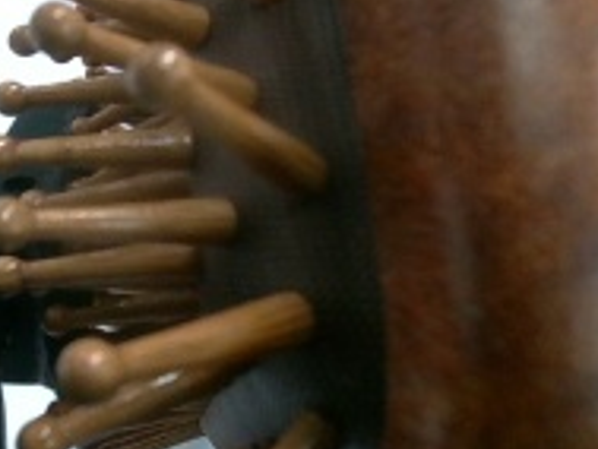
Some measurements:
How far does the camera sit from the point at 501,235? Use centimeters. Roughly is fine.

approx. 5 centimeters

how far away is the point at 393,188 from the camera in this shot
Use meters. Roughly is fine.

approx. 0.05 meters

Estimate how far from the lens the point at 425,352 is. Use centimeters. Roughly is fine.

approx. 5 centimeters

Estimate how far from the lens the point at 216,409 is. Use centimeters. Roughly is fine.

approx. 9 centimeters

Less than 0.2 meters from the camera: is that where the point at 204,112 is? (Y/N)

Y

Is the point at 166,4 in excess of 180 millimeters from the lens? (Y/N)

N

